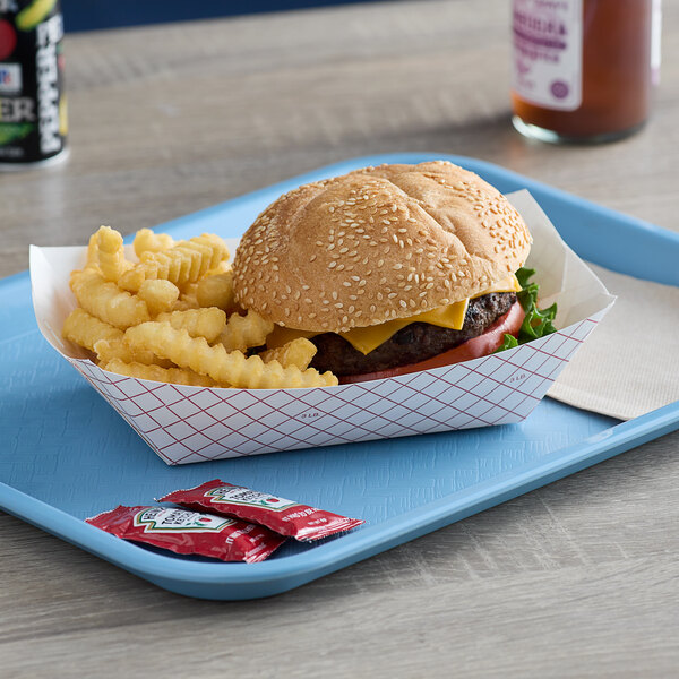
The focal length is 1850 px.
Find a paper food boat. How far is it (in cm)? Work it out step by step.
Position in the image: (343, 403)
Edge pixels: (103, 394), (583, 340)
Size in pixels = sqrt((583 - 103)^2 + (394 - 340)^2) = 483 px
True size: about 16.7 cm
Distance from the camera = focal length * true size / size in pixels = 1850 * 16.7 / 483 = 64.0 cm
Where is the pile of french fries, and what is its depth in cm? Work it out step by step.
Position in the image: (178, 317)
Edge pixels: (74, 272), (332, 385)
Size in pixels = sqrt((332 - 74)^2 + (385 - 272)^2) = 282 px
True size: about 9.9 cm
Distance from the camera = focal length * true size / size in pixels = 1850 * 9.9 / 282 = 64.9 cm
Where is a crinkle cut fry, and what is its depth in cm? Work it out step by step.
Position in the image: (221, 360)
Edge pixels: (126, 333), (336, 383)
Size in pixels = sqrt((336 - 126)^2 + (383 - 333)^2) = 216 px
True size: about 7.3 cm
Distance from the camera = focal length * true size / size in pixels = 1850 * 7.3 / 216 = 62.5 cm
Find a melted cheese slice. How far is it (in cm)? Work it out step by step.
Position in the image: (393, 326)
Edge pixels: (268, 346), (520, 288)
Size in pixels = sqrt((520 - 268)^2 + (346 - 288)^2) = 259 px
True size: about 9.0 cm
Distance from the camera = focal length * true size / size in pixels = 1850 * 9.0 / 259 = 64.3 cm
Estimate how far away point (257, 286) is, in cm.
65.7
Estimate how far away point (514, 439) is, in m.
0.656
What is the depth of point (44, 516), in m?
0.590
